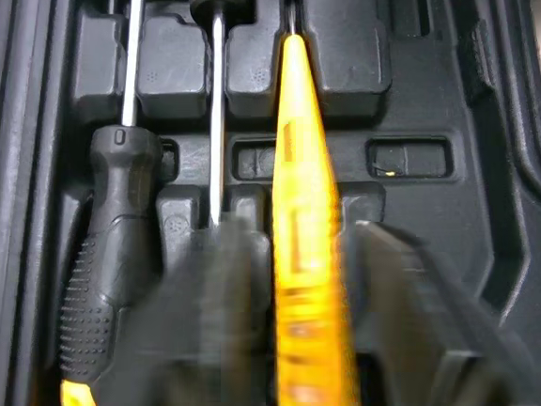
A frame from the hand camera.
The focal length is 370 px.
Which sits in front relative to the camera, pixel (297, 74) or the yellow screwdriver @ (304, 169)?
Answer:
yellow screwdriver @ (304, 169)
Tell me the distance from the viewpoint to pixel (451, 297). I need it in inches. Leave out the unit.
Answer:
2.3
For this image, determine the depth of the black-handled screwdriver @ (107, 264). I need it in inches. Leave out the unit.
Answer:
3.8
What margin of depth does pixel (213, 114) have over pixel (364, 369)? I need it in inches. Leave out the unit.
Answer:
1.2
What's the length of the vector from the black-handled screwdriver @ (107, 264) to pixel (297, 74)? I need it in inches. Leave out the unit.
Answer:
3.0
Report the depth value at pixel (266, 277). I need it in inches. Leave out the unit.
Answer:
3.4
